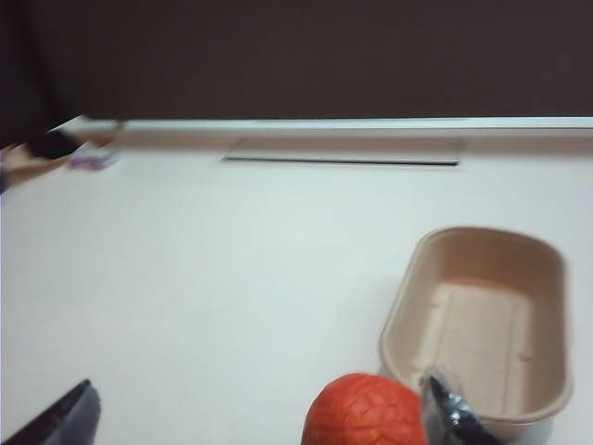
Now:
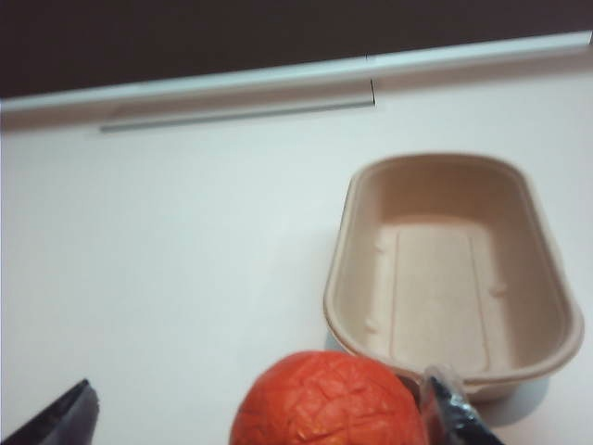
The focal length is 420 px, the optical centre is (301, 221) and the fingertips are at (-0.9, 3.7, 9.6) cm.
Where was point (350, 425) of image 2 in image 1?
[384, 424]
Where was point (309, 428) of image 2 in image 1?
[358, 421]
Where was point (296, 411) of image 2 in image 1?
[351, 409]
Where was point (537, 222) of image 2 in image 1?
[564, 304]
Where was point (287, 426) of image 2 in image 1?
[344, 417]
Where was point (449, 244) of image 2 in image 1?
[495, 309]
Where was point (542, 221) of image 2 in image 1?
[567, 304]
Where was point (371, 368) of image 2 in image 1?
[404, 392]
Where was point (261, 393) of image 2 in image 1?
[330, 395]
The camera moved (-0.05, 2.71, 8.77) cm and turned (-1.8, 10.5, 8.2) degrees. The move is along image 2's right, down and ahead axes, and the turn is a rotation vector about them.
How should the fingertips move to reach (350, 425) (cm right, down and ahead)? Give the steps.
In image 1: (384, 424)
Lens distortion: small
Without the rotation = (384, 424) rotated by (1.8, -10.5, -8.2) degrees = (332, 395)
Shift in y = 395 - 425 = -30 px
Pixels from centre = 395 - 221 = 174 px
Depth = (focal length · move down - pixels from centre · move ahead) / shift = (420 · 2.71 - 174 · 8.77) / (-30) = (1138.2 - 1525.98) / (-30) = -387.78 / (-30) = 12.9 cm
Right of the camera = (x - centre x) · depth / focal length = (350 - 301) · 12.9 / 420 = 1.5 cm
Down from the camera = (y - centre y) · depth / focal length = (425 - 221) · 12.9 / 420 = 6.3 cm
From the fingertips = (right, down, depth) - fingertips = (1.5, 6.3, 12.9) - (-0.9, 3.7, 9.6) = (2.4, 2.6, 3.3) cm
Would closing now pinch that exact spot? no
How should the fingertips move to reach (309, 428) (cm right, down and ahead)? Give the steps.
In image 1: (358, 421)
Lens distortion: small
Without the rotation = (358, 421) rotated by (1.8, -10.5, -8.2) degrees = (307, 398)
Shift in y = 398 - 428 = -30 px
Pixels from centre = 398 - 221 = 177 px
Depth = (focal length · move down - pixels from centre · move ahead) / shift = (420 · 2.71 - 177 · 8.77) / (-30) = (1138.2 - 1552.29) / (-30) = -414.09 / (-30) = 13.8 cm
Right of the camera = (x - centre x) · depth / focal length = (309 - 301) · 13.8 / 420 = 0.3 cm
Down from the camera = (y - centre y) · depth / focal length = (428 - 221) · 13.8 / 420 = 6.8 cm
From the fingertips = (right, down, depth) - fingertips = (0.3, 6.8, 13.8) - (-0.9, 3.7, 9.6) = (1.2, 3.1, 4.2) cm
Would closing now pinch that exact spot? no
